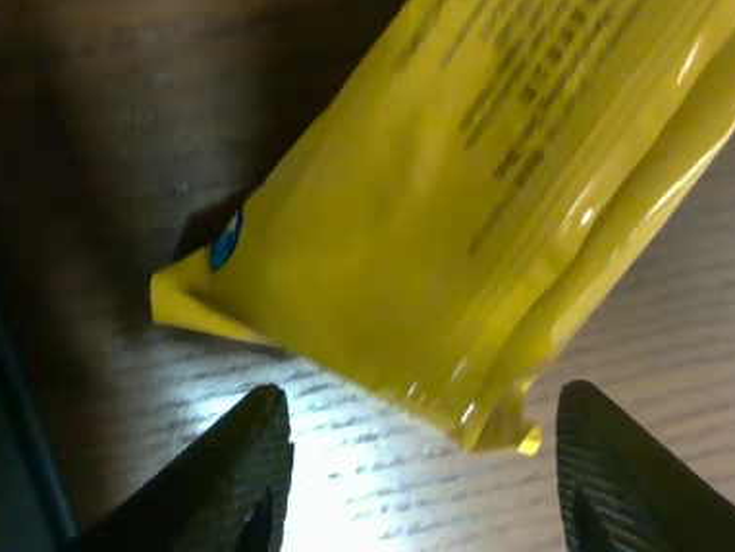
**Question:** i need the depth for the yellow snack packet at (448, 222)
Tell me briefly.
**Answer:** The depth is 3.1in.

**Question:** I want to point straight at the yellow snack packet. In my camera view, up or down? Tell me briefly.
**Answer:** Needs to go up.

